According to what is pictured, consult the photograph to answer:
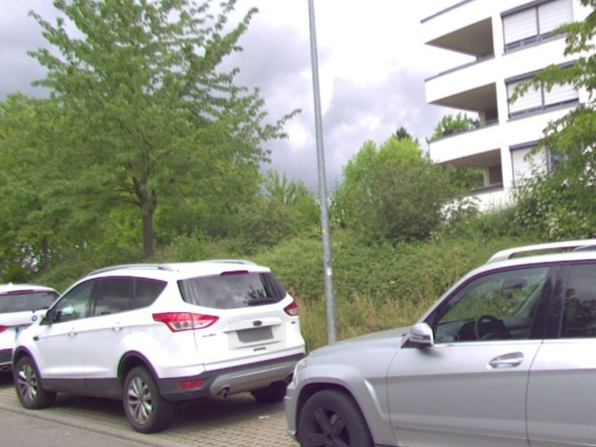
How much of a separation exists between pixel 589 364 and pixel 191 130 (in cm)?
1585

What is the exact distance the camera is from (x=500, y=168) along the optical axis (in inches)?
1336

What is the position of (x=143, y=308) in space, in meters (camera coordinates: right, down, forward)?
(-1.54, 0.84, 7.62)

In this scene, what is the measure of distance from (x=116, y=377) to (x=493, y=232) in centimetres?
668

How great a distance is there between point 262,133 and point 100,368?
511 inches

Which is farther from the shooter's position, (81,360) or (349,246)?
(349,246)

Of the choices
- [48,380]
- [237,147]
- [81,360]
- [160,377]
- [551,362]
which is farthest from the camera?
[237,147]

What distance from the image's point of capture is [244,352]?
7.30 meters

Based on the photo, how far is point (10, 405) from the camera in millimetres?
9905

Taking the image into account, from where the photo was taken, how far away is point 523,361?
3.91 m

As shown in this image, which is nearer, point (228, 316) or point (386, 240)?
point (228, 316)

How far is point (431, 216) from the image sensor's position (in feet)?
41.0

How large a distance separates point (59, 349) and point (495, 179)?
93.3 feet

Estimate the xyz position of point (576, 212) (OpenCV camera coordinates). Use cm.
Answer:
(413, -18, 1016)

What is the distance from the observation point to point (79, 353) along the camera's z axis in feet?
27.6

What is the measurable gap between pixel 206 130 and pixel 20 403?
1063cm

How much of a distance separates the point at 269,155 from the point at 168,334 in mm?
14797

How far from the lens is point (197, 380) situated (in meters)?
7.13

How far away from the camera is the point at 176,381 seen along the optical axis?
281 inches

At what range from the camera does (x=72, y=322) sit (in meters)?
8.62

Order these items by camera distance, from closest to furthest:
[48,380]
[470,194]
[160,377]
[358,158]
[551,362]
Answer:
1. [551,362]
2. [160,377]
3. [48,380]
4. [470,194]
5. [358,158]

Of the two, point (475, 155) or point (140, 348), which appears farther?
point (475, 155)

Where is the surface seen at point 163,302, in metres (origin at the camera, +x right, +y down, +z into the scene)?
(-1.31, 0.78, 7.45)
